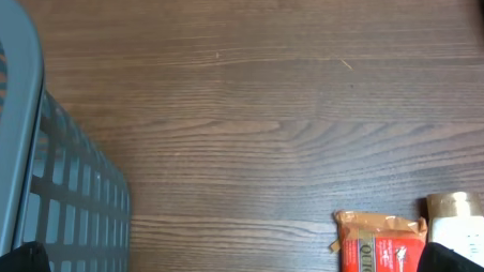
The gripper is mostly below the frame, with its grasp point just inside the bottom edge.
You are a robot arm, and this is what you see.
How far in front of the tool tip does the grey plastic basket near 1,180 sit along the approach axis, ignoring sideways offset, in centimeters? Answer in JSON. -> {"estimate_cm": 5.4}
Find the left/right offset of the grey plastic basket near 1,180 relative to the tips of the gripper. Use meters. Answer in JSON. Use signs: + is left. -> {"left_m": 0.096}
